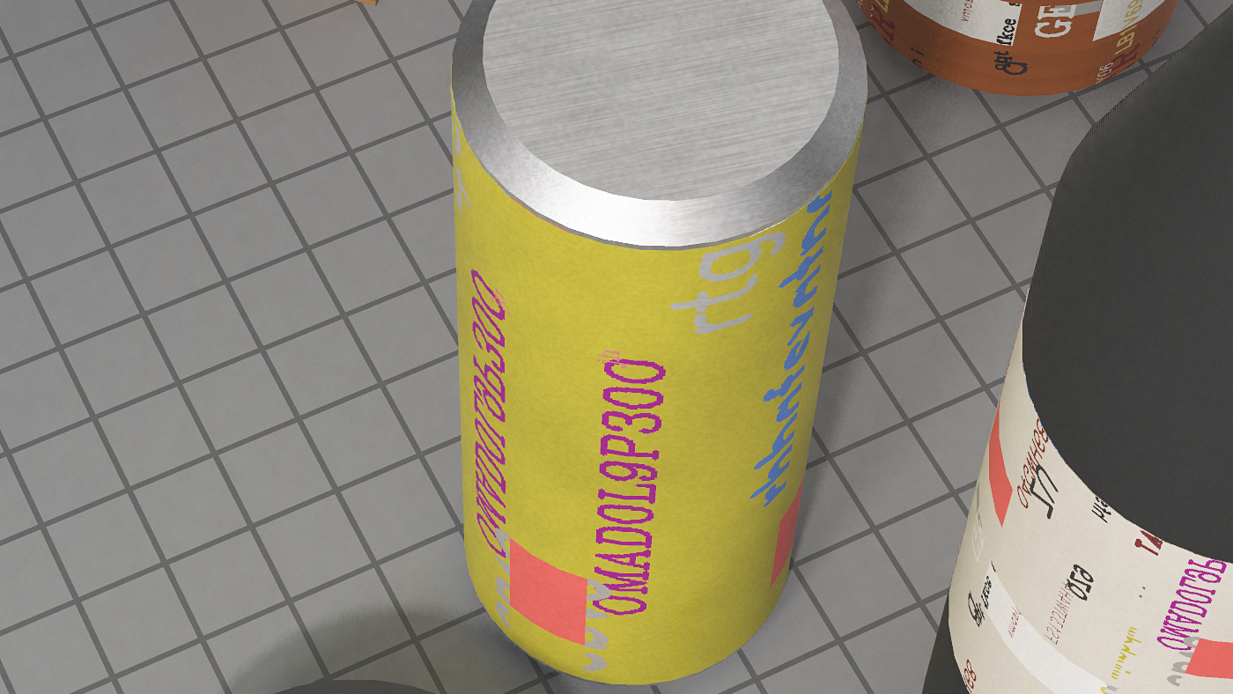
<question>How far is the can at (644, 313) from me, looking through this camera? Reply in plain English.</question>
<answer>The photo places the can at (644, 313) at a depth of 38.5 cm.</answer>
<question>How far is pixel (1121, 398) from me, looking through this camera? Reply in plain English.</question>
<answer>The photo places pixel (1121, 398) at a depth of 35.4 cm.</answer>
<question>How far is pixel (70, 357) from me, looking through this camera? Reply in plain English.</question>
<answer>The photo places pixel (70, 357) at a depth of 51.3 cm.</answer>
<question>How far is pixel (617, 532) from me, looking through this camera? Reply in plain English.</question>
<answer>The photo places pixel (617, 532) at a depth of 43.5 cm.</answer>
